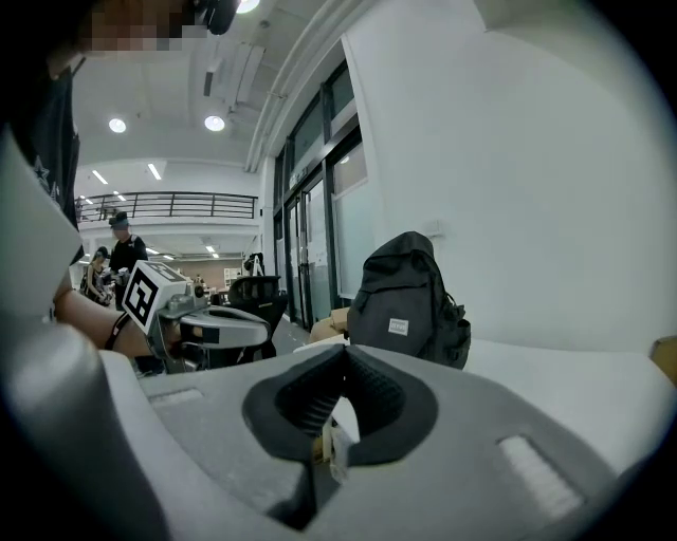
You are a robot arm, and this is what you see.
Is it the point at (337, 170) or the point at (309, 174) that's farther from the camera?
The point at (309, 174)
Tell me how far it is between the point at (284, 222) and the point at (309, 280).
1.50 meters
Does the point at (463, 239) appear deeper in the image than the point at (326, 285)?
No
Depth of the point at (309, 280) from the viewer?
2.49 meters
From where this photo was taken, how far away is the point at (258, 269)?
3.47 meters
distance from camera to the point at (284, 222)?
3.17 meters
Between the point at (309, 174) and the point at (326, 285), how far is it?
1.69 meters
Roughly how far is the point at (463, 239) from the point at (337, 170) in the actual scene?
1.81 meters
